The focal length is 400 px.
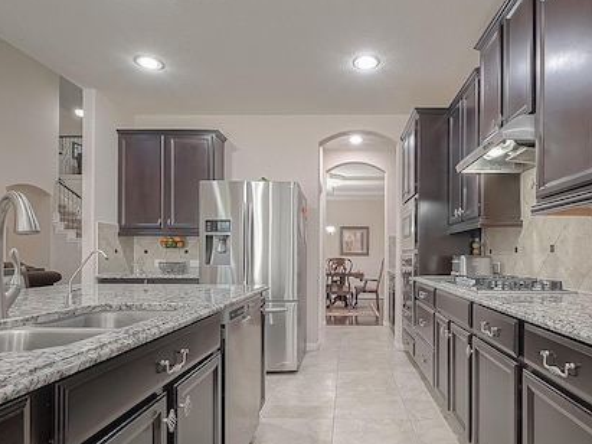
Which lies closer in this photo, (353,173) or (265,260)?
(265,260)

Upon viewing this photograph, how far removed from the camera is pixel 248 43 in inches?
127

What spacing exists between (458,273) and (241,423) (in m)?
2.11

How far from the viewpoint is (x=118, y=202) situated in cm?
465

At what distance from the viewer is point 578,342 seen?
101 centimetres

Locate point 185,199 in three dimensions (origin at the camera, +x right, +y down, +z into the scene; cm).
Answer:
(-117, -22, 450)

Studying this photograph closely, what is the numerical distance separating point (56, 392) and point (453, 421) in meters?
2.45

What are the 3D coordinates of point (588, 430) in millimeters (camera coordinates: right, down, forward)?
(773, 550, 933)

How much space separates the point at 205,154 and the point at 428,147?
7.71 feet

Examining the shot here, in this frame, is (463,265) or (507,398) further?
(463,265)

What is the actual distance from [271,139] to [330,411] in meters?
3.17

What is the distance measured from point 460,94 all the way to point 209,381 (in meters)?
2.97

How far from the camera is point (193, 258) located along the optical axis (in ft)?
15.6

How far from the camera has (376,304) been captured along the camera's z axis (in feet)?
27.2

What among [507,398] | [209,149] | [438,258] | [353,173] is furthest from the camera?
[353,173]

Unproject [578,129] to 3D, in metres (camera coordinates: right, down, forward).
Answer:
(1.12, -0.37, 1.49)

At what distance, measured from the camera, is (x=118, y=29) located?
10.4 feet

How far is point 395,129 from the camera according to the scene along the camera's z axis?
469cm

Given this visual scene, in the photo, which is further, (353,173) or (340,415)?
(353,173)

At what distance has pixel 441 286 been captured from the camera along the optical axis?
258 cm

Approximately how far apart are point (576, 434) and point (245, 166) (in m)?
4.25

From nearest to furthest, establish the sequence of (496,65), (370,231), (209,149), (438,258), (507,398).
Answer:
1. (507,398)
2. (496,65)
3. (438,258)
4. (209,149)
5. (370,231)

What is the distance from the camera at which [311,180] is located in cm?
472
